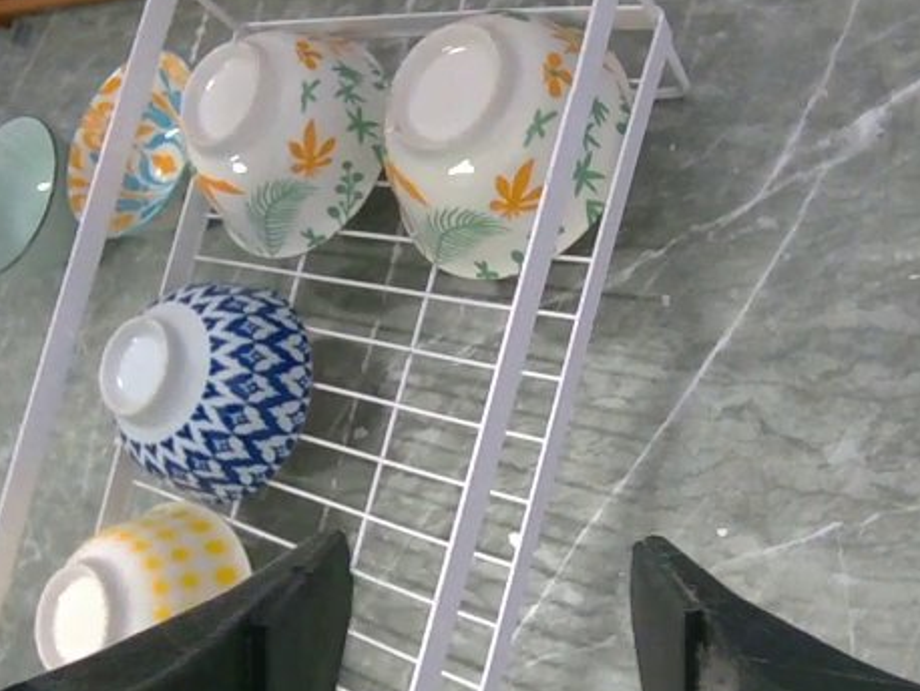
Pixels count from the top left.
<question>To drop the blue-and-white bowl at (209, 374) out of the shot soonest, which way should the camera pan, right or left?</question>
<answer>right</answer>
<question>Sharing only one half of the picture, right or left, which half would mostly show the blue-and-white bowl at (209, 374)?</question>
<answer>left</answer>
